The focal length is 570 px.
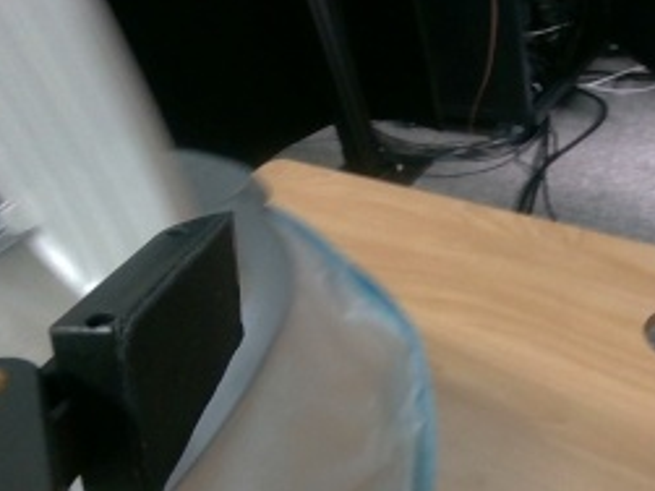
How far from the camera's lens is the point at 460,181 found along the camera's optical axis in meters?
1.70

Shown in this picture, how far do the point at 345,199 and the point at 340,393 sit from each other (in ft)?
1.63

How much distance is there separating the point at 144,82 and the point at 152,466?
1.39 metres

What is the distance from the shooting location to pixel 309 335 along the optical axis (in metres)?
0.16

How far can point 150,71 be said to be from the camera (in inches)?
53.06

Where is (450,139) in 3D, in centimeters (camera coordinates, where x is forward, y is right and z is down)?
(185.9, 41.4, -35.5)

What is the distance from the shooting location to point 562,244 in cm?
48.8

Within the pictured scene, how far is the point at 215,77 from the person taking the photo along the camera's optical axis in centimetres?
146.7

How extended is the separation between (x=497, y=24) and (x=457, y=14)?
0.362 ft

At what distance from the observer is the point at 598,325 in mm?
409

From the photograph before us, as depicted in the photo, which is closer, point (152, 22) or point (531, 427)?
point (531, 427)

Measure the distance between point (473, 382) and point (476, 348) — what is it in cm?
3.1

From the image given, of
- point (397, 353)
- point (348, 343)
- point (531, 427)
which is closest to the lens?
point (348, 343)

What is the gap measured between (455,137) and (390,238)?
138.3cm

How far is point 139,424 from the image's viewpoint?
0.07 m

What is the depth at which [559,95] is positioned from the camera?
1.79 metres

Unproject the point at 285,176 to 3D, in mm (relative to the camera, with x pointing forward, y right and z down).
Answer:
(746, -51, -90)

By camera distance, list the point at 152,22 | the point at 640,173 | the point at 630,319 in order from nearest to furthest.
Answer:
the point at 630,319 < the point at 152,22 < the point at 640,173

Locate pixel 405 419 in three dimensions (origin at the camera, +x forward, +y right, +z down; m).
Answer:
(0.195, 0.027, 0.059)

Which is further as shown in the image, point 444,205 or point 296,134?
point 296,134

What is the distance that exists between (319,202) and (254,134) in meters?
0.99

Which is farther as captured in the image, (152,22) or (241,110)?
(241,110)

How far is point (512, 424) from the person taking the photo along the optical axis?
1.225ft
